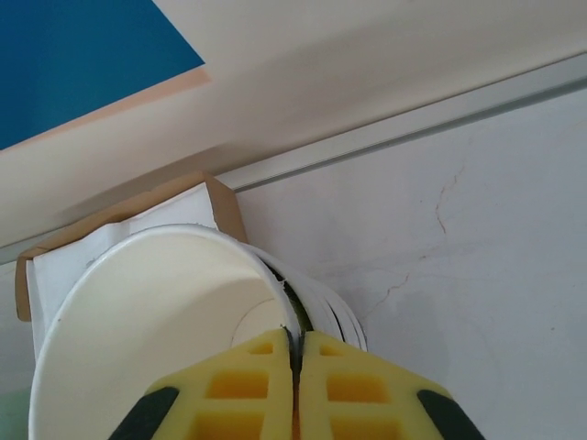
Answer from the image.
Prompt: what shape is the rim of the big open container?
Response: round

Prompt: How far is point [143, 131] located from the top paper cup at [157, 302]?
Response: I'd say 19.2 centimetres.

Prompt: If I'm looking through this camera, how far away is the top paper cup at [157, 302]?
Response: That's 13.4 centimetres.

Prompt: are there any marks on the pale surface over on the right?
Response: yeah, there are some thin, crooked brownish lines that look like cracks.

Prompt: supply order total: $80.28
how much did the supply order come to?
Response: $80.28

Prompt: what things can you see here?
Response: stacked white cups, a cardboard box or tray, yellow gripper fingers, a blue panel

